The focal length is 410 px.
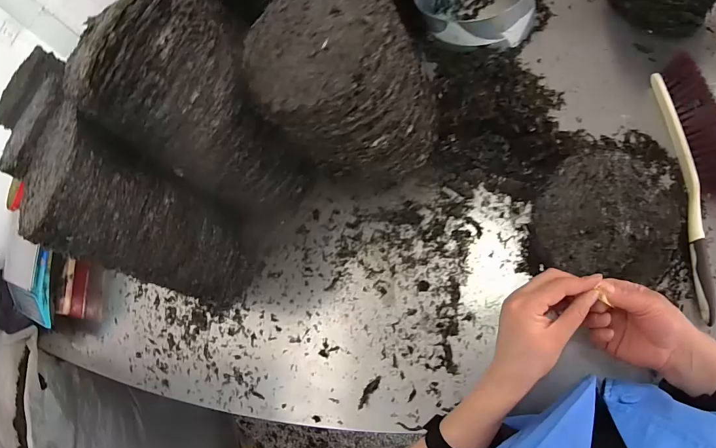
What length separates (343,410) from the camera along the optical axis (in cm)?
54.0

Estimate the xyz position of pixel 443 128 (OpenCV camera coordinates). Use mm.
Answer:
(126, -141, 578)

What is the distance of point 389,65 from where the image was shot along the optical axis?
41.8 centimetres

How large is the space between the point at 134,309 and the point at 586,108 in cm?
96.4

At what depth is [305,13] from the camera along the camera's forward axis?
449 millimetres

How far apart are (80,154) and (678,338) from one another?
68.2 cm

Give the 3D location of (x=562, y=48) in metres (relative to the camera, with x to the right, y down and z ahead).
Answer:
(0.325, -0.275, 0.541)

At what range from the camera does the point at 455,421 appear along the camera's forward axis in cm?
34.6

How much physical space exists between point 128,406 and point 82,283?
45.0 cm

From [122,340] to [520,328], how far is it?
0.85 metres

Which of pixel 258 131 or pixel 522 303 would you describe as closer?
pixel 522 303

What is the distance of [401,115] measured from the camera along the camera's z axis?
477 mm

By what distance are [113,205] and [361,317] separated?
37.5 centimetres

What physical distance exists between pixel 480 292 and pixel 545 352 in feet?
0.63

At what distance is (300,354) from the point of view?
0.59 meters

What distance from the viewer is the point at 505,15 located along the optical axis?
0.53 meters

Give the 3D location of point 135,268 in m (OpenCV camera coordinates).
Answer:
(-0.353, 0.080, 0.570)

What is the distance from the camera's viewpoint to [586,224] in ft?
1.44

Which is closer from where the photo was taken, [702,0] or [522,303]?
[522,303]

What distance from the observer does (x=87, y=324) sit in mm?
895
